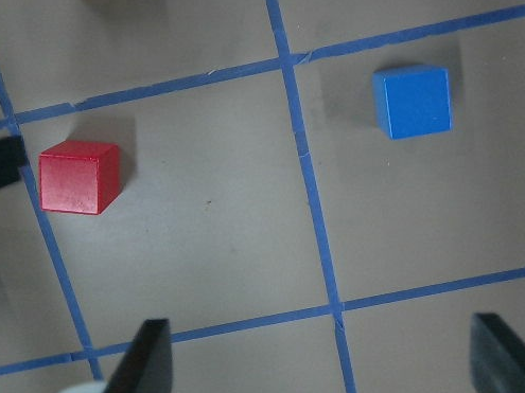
in-plane offset from the tool axis to the blue block at x=412, y=95 (centimetres; count right and up as positive) = +8.5, +7.4
the red block at x=77, y=170 L/R of the fingertips = left
the red block at x=77, y=170 approach depth from fingertips (centimetres) = 22.6
